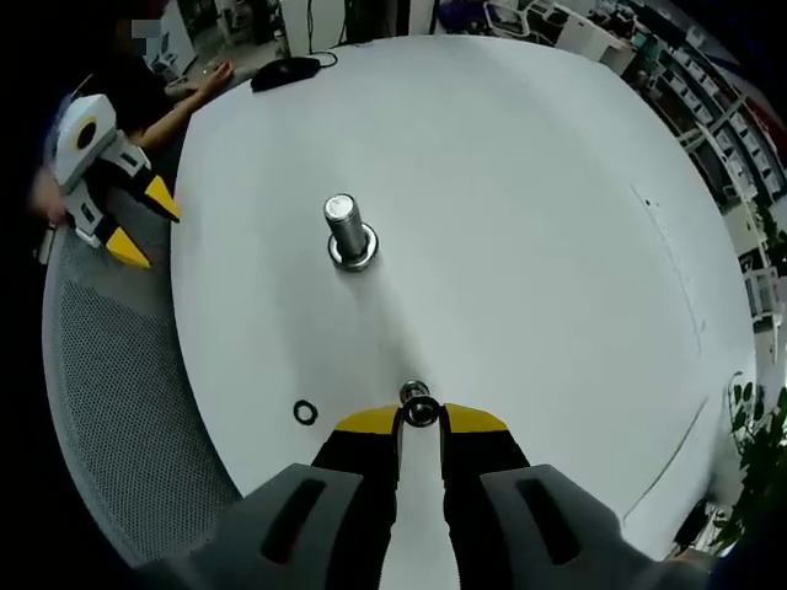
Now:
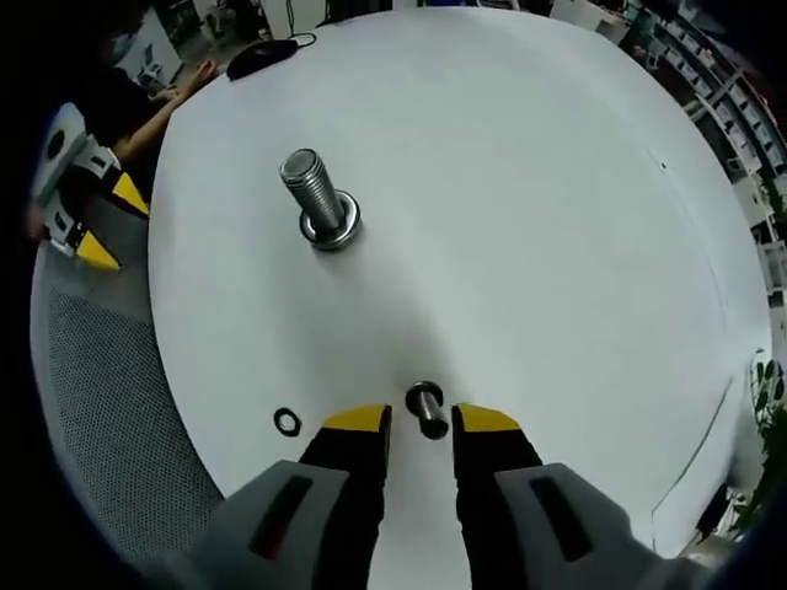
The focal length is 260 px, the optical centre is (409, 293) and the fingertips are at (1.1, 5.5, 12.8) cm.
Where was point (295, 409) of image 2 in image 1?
[313, 401]
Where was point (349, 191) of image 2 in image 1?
[369, 223]
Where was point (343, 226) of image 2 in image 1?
[364, 254]
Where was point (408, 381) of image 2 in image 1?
[403, 381]
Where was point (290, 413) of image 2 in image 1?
[308, 405]
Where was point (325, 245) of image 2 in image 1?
[347, 266]
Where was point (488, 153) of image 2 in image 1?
[488, 192]
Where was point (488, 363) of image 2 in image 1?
[473, 370]
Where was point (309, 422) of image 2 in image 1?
[323, 412]
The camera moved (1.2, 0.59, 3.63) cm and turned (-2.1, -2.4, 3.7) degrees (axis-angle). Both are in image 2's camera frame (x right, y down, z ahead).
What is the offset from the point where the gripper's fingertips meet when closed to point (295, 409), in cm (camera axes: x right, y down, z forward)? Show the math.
Match in image 1: (313, 401)
Lens distortion: too large to triangulate
Depth ≈ 13.7 cm
Right of the camera ≈ -7.0 cm
Down from the camera ≈ 7.2 cm
From the fingertips = (right, down, depth) − fingertips = (-7.0, 7.2, 13.7) − (1.1, 5.5, 12.8) = (-8.1, 1.7, 0.9) cm
Between the fingers? no
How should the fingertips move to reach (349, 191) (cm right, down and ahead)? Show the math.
Match in image 1: (369, 223)
Lens distortion: small
With the camera's turn undone = (369, 223) rotated by (2.1, 2.4, -3.7) degrees = (375, 216)
Disparity in x = 375 − 349 = 26 px
Pixels from centre = 375 − 409 = -34 px
Depth = (focal length × move right − pixels from centre × move ahead) ÷ disparity = (260 × 1.2 − (-34) × 3.63) ÷ 26 = (312 − (-123.42)) ÷ 26 = 435.42 ÷ 26 = 16.7 cm
Right of the camera ≈ -4.1 cm
Down from the camera ≈ -7.1 cm
From the fingertips = (right, down, depth) − fingertips = (-4.1, -7.1, 16.7) − (1.1, 5.5, 12.8) = (-5.2, -12.6, 3.9) cm
Between the fingers? no
